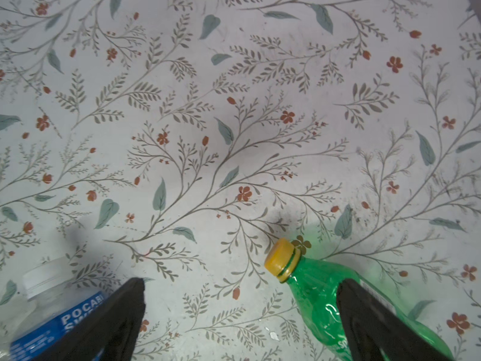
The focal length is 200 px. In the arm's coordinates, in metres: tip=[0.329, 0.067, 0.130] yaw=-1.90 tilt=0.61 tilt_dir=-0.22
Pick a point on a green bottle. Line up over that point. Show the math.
Green bottle: at (313, 278)
Spot straight below the gripper: (251, 244)
Error right in the picture ~ 0.052 m
Error up in the picture ~ -0.017 m
Picture right, in the arm's axes = (cos(yaw), sin(yaw)) = (cos(-1.90), sin(-1.90)) = (-0.323, -0.946)
Picture up, in the arm's axes = (-sin(yaw), cos(yaw)) = (0.946, -0.323)
Move = error right * picture right + error up * picture up = 0.052 * (-0.323, -0.946) + (-0.017) * (0.946, -0.323) = (-0.033, -0.044) m
Goal = tip + move = (0.329, 0.067) + (-0.033, -0.044) = (0.296, 0.023) m
Length of the move = sqrt((-0.033)**2 + (-0.044)**2) = 0.055 m
Already lined up (within 0.02 m)? 0.055 >= 0.02, so no
